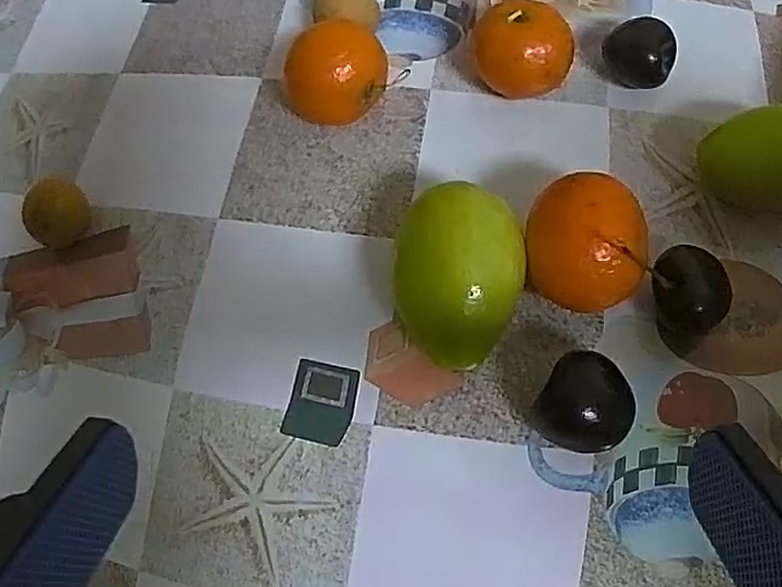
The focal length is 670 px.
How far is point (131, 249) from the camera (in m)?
0.228
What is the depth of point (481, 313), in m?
0.179
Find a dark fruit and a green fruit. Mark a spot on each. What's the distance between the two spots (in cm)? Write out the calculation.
Dark fruit: pixel (585, 407), depth ≈ 17.4 cm
Green fruit: pixel (458, 245), depth ≈ 18.1 cm
Difference across the image ≈ 5.6 cm
Depth difference = 18.1 - 17.4 = 0.7 cm
Total distance = √(difference across the image² + depth difference²) = √(5.6² + 0.7²) = 5.6 cm
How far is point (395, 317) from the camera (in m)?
0.211
